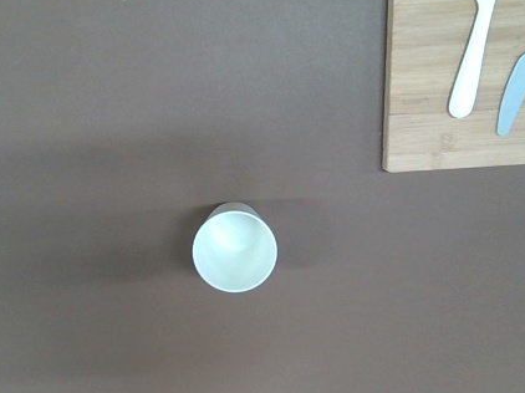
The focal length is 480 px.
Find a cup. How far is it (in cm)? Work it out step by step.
Position in the image: (234, 249)
Edges: (205, 221), (264, 280)
Apparent size = √((264 - 205)² + (280 - 221)²) = 83 px
Actual size ≈ 8.4 cm
Distance from the camera = focal length × actual size / apparent size = 480 × 8.4 / 83 = 48.6 cm
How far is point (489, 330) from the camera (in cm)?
55.5
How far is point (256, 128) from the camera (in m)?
0.473
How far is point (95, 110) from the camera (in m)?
0.464
